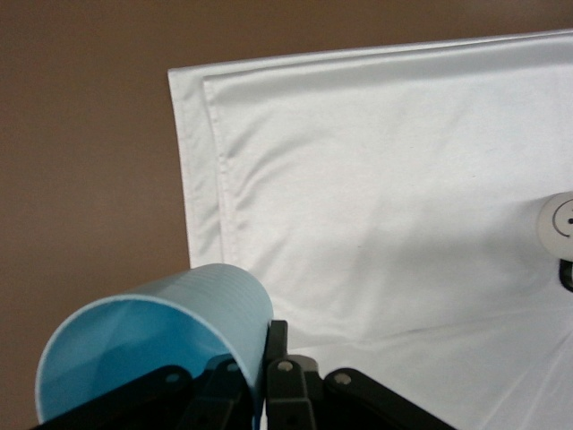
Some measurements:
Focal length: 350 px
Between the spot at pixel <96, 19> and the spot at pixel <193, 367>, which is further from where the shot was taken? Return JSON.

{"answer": "spot at pixel <96, 19>"}

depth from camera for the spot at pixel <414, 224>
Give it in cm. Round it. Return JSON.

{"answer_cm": 44}

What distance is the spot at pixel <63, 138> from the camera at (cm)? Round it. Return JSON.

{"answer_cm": 44}

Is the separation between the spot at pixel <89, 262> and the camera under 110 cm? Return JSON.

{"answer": true}

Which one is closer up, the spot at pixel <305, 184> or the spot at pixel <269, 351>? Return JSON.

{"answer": "spot at pixel <269, 351>"}

